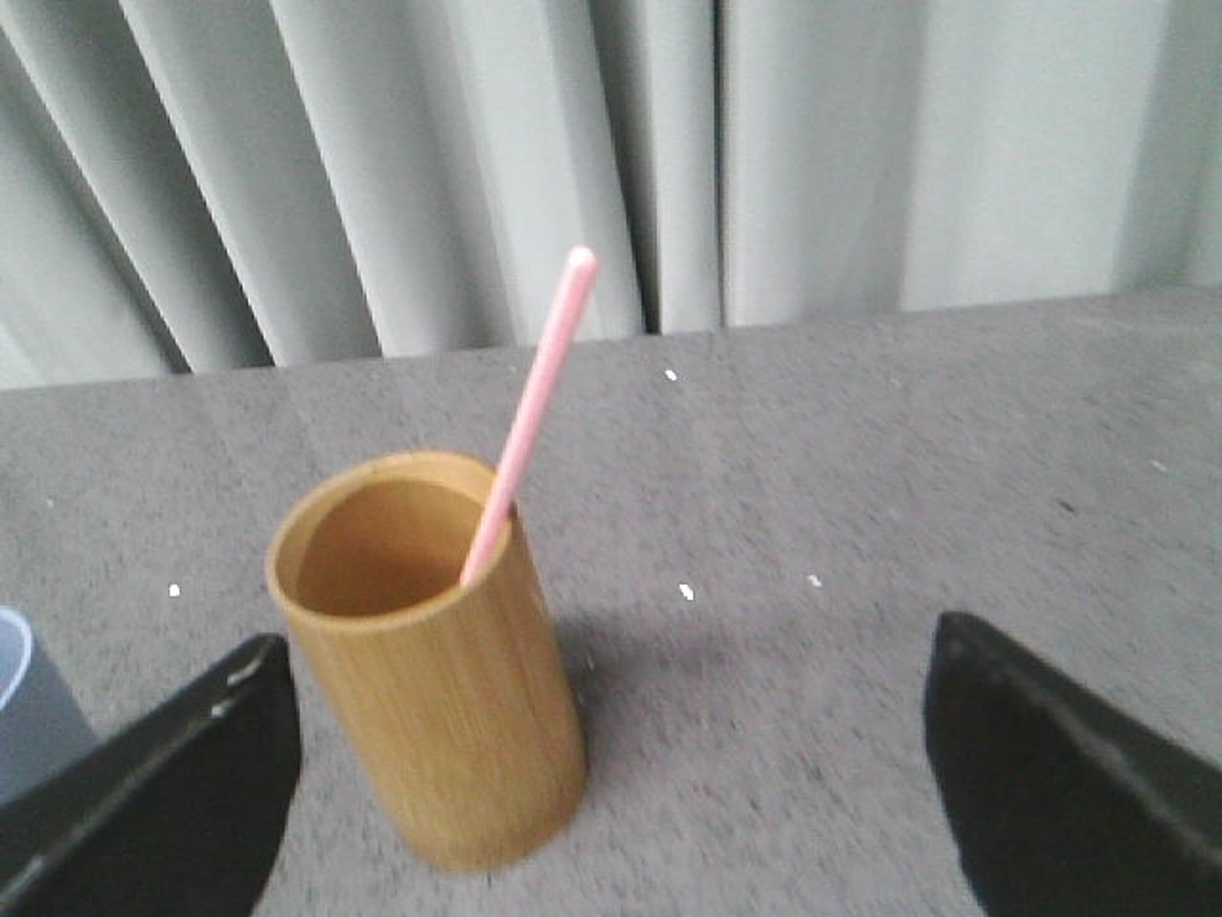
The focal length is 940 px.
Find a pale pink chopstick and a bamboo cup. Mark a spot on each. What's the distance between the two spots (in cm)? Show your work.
Pale pink chopstick: at (527, 423), depth ≈ 27.3 cm
Bamboo cup: at (434, 660), depth ≈ 27.4 cm
Gap across the image ≈ 7.4 cm
Depth gap = 27.4 - 27.3 = 0.1 cm
Total distance = sqrt(gap across the image^2 + depth gap^2) = sqrt(7.4^2 + 0.1^2) = 7.4 cm
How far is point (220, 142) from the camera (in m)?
0.588
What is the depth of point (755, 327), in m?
0.610
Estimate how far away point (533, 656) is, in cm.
30.4
